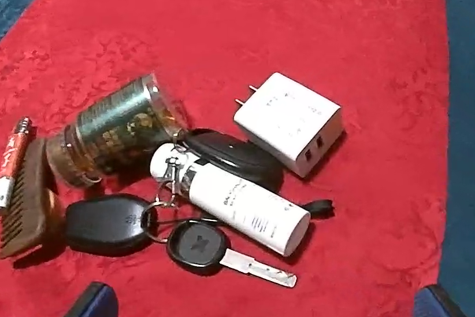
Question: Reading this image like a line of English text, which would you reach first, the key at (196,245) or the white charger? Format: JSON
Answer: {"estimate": "the key"}

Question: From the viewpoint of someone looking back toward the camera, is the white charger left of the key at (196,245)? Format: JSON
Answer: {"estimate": "yes"}

